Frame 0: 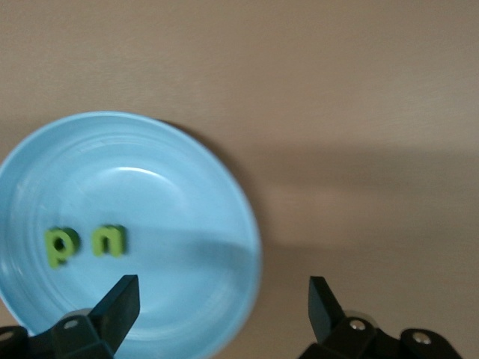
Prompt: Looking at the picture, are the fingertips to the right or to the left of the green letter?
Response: right

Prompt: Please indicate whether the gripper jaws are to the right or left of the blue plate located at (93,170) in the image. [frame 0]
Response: right

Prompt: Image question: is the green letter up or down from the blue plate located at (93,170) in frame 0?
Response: down

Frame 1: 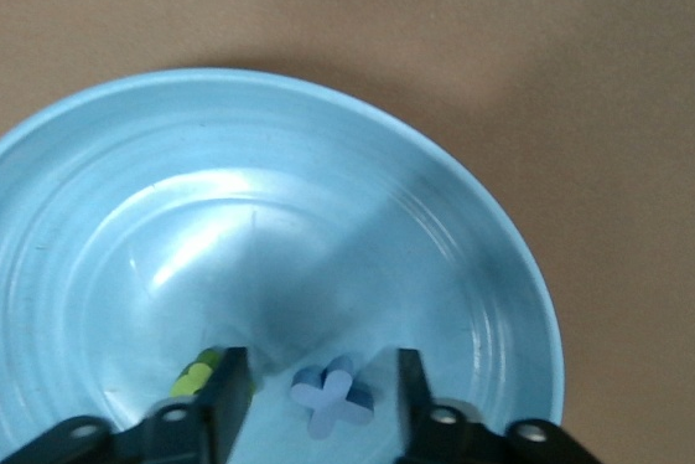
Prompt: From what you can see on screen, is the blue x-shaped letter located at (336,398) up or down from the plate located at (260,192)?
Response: down

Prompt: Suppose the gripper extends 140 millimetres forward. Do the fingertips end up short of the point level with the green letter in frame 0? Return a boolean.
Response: False

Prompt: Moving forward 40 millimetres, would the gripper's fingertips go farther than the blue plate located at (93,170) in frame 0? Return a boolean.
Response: False

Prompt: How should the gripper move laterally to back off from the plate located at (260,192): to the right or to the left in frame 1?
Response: right

